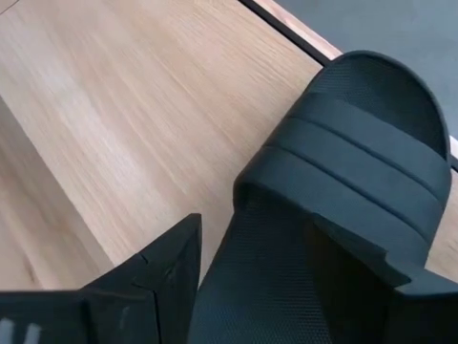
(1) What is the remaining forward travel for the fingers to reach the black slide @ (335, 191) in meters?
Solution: 0.042 m
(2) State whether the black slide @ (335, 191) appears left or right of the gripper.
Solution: right
